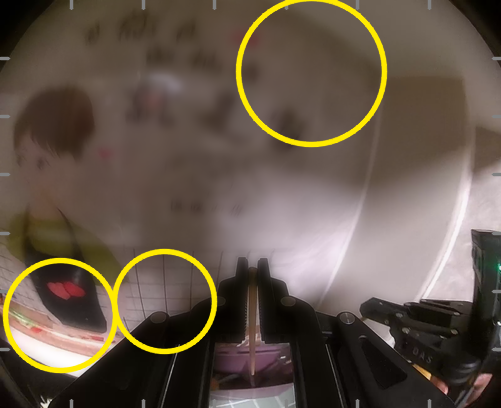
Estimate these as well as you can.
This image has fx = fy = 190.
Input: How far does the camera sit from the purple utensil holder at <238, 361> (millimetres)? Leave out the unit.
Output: 286
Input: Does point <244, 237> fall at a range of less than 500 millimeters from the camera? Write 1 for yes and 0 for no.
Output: 1
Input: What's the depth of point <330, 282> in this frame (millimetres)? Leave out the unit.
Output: 401
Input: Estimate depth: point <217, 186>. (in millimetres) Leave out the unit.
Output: 229
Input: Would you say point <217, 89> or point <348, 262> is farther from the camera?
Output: point <348, 262>
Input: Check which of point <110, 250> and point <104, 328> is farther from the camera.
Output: point <104, 328>
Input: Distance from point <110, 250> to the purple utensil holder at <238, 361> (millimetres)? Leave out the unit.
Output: 294
